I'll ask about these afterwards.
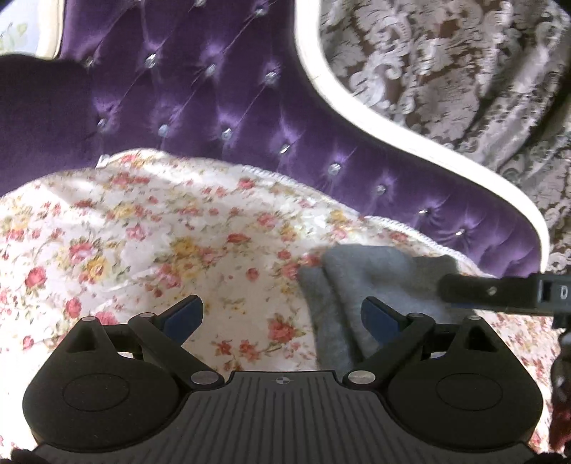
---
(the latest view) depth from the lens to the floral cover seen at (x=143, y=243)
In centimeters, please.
Somewhere near 22.2 centimetres.

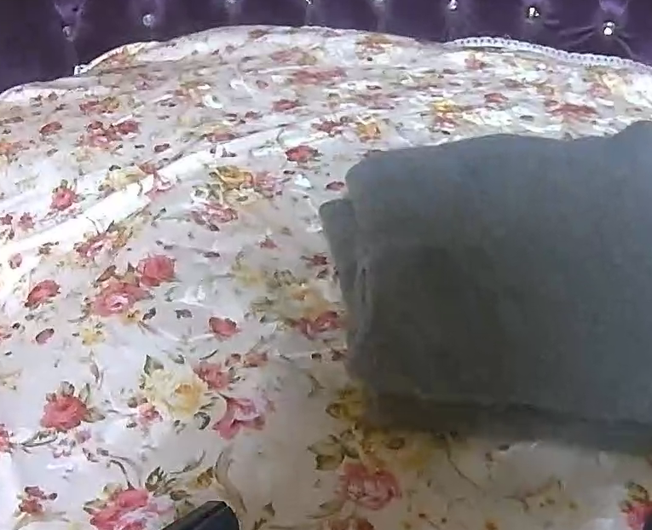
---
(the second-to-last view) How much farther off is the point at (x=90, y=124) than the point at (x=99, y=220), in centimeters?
The point at (x=90, y=124) is farther by 7.6 centimetres.

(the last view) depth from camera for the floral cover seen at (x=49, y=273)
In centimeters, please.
37.7 centimetres or so.

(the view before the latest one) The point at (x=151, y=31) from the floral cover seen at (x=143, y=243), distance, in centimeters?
My estimate is 32.2 centimetres.

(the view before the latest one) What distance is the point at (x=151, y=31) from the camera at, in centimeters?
About 26.9 centimetres from the camera.

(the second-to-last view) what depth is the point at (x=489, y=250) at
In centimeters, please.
44.3 centimetres, roughly.

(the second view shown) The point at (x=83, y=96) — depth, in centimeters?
I'd estimate 59.1 centimetres.

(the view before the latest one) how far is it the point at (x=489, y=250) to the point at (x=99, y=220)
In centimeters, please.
I'd say 66.8 centimetres.

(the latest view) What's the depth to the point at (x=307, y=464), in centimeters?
The point at (x=307, y=464) sits about 23.6 centimetres away.

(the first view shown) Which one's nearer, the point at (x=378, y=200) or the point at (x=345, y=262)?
the point at (x=345, y=262)

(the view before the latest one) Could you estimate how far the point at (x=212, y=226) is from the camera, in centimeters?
Around 27.8 centimetres.

